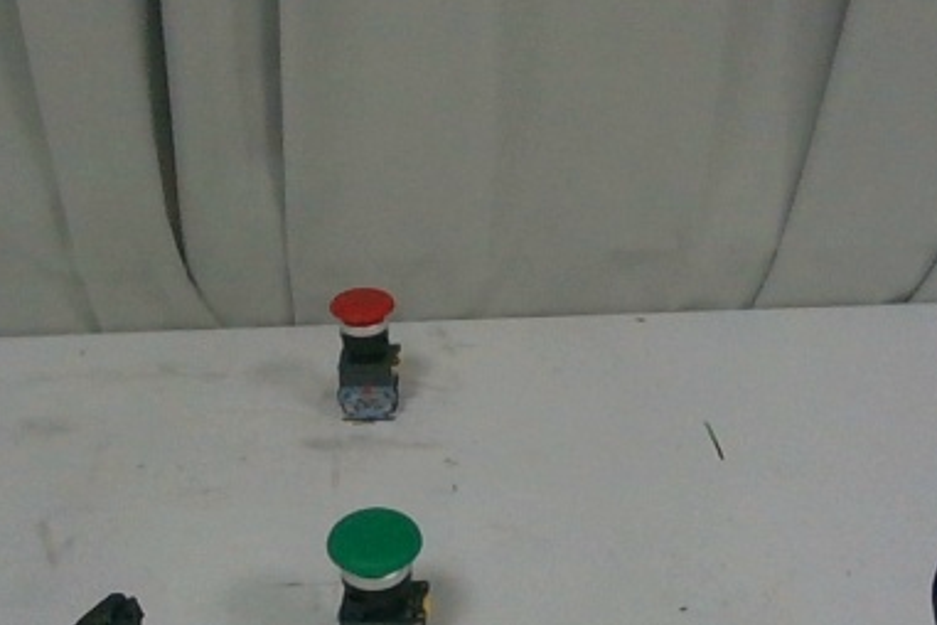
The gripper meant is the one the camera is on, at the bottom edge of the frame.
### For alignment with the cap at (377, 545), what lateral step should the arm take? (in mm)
I'd say 28 mm left.

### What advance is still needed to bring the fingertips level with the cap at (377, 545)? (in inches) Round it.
Close to 9 in.

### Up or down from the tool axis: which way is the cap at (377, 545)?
It's down in the gripper's frame.

